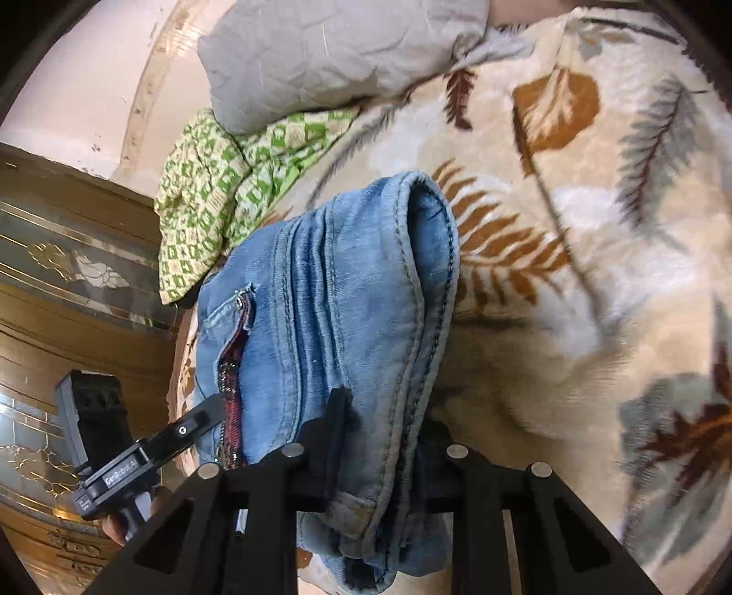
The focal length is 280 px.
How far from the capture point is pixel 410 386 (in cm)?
10.2

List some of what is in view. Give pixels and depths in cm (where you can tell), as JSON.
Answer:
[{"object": "wooden cabinet", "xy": [68, 274]}, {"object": "pants", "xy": [348, 311], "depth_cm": 11.5}]

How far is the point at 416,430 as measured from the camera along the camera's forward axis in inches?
3.78

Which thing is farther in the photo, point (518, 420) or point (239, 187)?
point (239, 187)

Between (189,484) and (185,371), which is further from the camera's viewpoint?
(185,371)

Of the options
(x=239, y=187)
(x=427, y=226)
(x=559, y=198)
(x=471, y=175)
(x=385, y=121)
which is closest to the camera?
(x=427, y=226)

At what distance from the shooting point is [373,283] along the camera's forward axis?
108mm

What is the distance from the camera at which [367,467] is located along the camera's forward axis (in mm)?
96

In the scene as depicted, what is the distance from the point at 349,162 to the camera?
324mm

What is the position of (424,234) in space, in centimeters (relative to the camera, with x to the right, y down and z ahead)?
(2.2, -3.7, 11.1)

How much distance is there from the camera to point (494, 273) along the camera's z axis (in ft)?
0.52

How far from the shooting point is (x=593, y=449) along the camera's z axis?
95 millimetres

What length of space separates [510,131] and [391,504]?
27.4 cm

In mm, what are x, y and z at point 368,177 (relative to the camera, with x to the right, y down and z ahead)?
(-3, -162, 285)

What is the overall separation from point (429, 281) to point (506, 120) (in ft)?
0.67

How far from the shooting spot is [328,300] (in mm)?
118

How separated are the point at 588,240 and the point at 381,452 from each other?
0.491ft

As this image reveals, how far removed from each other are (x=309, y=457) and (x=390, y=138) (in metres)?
0.33
